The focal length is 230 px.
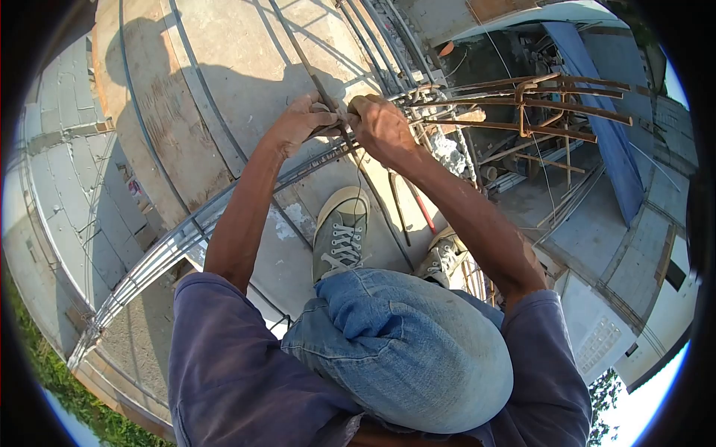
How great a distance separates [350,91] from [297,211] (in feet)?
0.87

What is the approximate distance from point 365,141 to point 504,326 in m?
0.30

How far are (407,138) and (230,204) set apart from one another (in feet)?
0.84

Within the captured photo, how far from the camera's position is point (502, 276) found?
23.4 centimetres

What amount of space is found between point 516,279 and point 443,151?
13.71 inches

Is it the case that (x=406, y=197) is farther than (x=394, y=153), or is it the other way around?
(x=406, y=197)

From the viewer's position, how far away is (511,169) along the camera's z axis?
4.76m

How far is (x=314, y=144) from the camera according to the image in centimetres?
42.8

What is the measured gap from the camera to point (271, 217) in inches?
17.99

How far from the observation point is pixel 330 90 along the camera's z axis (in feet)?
1.25

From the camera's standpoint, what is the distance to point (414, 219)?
1.703 feet

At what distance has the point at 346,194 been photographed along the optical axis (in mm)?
429

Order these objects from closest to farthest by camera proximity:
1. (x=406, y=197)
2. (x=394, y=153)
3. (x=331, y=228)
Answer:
(x=394, y=153) < (x=331, y=228) < (x=406, y=197)

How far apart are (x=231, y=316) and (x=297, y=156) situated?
32.8 cm

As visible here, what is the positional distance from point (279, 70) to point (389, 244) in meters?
0.45

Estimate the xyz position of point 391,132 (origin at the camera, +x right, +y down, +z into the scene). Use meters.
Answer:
(0.046, -0.122, 0.278)

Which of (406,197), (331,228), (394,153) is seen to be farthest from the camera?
(406,197)

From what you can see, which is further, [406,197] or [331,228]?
[406,197]

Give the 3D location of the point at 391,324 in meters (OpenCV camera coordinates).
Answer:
(0.029, 0.078, 0.168)

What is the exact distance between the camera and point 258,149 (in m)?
0.29

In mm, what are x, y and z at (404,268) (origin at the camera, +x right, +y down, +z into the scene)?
(120, 105, 551)

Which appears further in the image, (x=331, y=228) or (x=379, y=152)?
(x=331, y=228)

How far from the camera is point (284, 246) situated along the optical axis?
1.630ft
